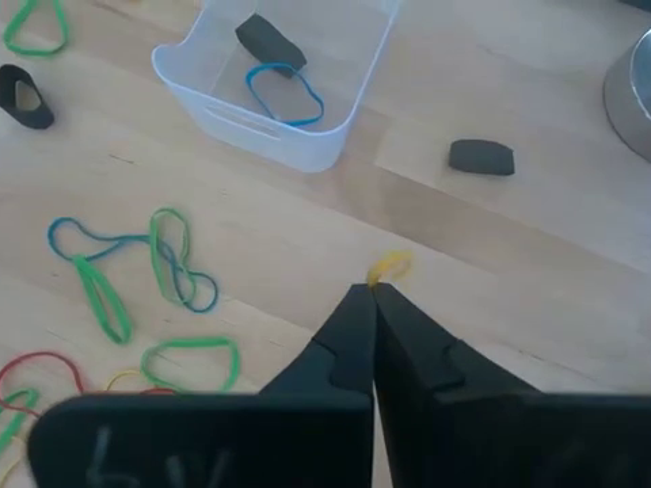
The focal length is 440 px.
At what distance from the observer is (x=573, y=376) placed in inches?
12.63

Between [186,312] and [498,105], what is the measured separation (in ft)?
1.004

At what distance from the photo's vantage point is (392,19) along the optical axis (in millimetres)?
384

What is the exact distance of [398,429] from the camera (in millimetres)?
78

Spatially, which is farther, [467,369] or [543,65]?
[543,65]

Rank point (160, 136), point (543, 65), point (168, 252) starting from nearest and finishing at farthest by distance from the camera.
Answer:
point (168, 252)
point (160, 136)
point (543, 65)

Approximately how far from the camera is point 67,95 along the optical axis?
36.5cm

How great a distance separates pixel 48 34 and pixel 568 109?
0.457 meters

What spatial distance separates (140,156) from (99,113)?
5.5cm

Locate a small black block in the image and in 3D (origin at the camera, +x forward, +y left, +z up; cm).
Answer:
[269, 41], at (35.7, 4.6, 16.5)

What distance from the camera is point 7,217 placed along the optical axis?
33.6 centimetres

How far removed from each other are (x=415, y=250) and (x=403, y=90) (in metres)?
0.141

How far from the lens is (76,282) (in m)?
0.326

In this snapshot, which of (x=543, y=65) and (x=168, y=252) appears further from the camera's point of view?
(x=543, y=65)

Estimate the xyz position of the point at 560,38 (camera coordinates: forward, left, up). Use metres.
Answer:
(0.394, -0.211, 0.184)

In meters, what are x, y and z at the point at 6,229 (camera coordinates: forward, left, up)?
(0.334, 0.246, 0.011)

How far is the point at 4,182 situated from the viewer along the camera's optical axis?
344 millimetres

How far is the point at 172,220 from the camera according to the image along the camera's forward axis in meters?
0.341

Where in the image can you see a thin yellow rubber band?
(387,265)
